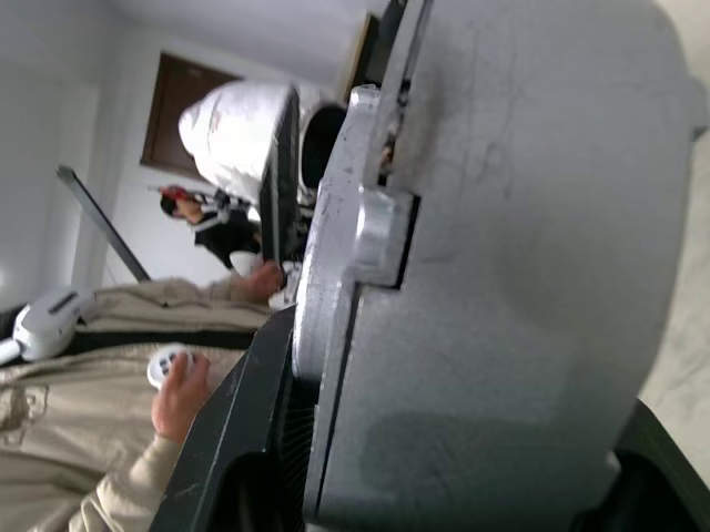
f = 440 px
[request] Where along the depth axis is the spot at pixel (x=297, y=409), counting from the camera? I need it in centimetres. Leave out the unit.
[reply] 6
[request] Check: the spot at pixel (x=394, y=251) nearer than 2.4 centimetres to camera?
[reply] No.
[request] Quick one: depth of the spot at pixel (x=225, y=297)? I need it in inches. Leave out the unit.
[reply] 33
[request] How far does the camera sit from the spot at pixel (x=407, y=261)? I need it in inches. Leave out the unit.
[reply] 2
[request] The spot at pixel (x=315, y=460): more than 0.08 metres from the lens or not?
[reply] No.
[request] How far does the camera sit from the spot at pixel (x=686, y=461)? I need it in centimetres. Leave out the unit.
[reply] 6
